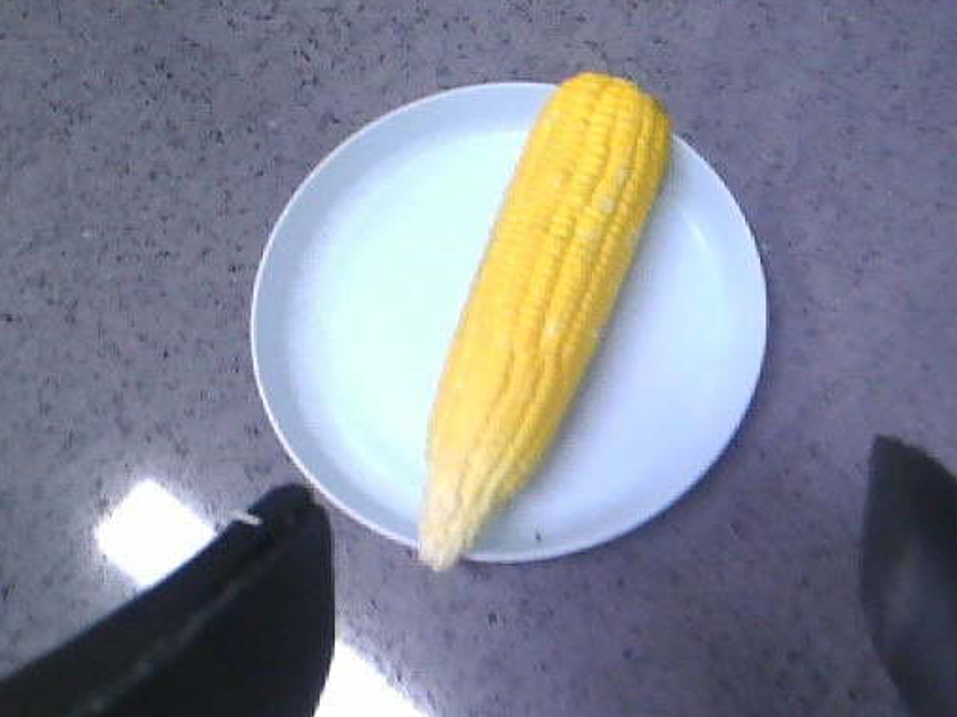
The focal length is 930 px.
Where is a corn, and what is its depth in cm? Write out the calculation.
Location: (594, 159)
Edge pixels: (437, 568), (624, 80)
Span in pixels = sqrt((624 - 437)**2 + (568 - 80)**2) = 523 px
Real span ~ 17.5 cm
Distance = focal length * real span / span in pixels = 930 * 17.5 / 523 = 31.1 cm
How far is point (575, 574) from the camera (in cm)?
32.0
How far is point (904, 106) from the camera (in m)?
0.39
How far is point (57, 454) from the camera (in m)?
0.33
